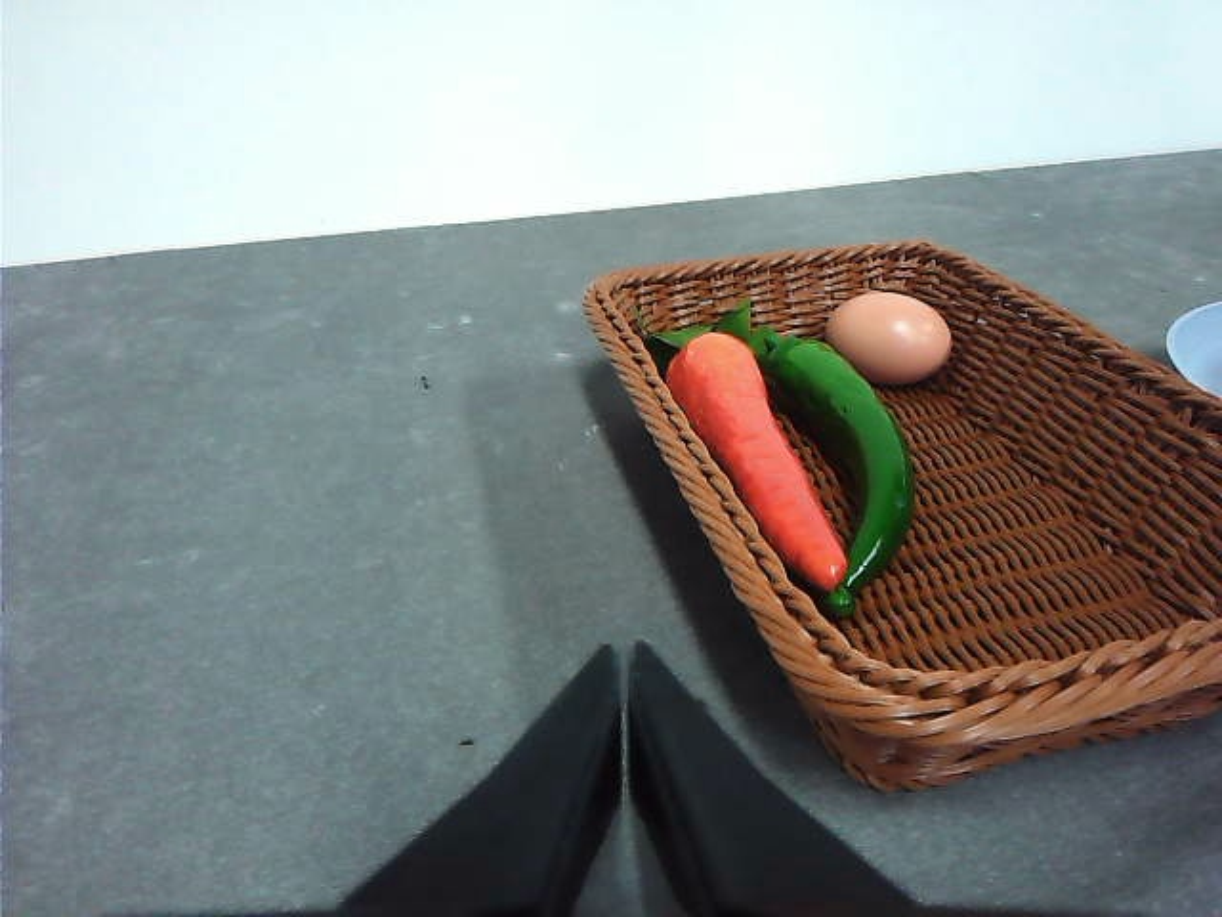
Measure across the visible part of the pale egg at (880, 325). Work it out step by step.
Physical size ~ 5.4 cm
Edge pixels: (852, 298), (932, 374)
Size in pixels = sqrt((932 - 852)**2 + (374 - 298)**2) = 110 px
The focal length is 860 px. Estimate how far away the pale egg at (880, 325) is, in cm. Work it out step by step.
Distance from the camera = focal length * physical size / size in pixels = 860 * 5.4 / 110 = 42.2 cm
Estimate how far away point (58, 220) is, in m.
0.652
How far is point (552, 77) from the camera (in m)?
0.687
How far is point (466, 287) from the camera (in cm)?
59.9
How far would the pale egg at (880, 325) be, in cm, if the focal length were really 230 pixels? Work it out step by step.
Distance from the camera = focal length * physical size / size in pixels = 230 * 5.4 / 110 = 11.3 cm
